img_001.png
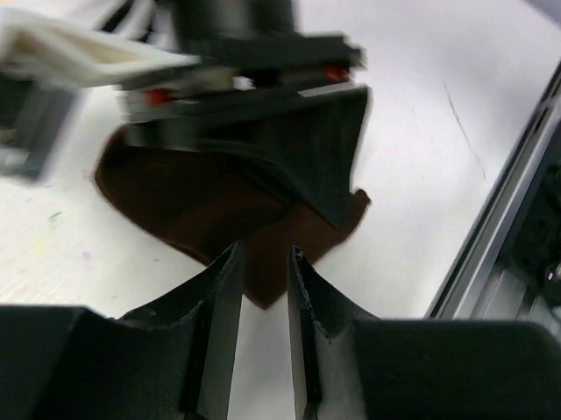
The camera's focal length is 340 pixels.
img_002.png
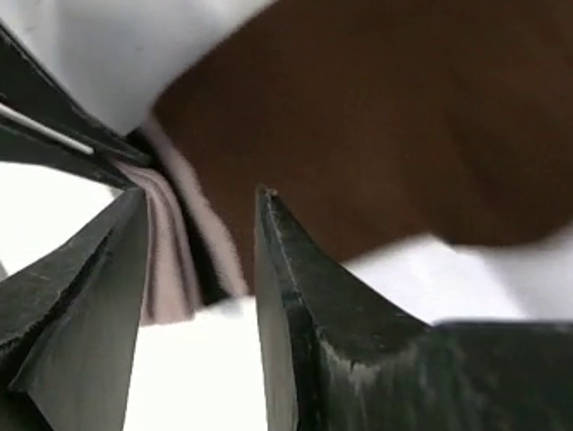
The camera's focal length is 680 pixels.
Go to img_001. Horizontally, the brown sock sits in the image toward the left.
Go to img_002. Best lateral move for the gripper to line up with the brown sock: right.
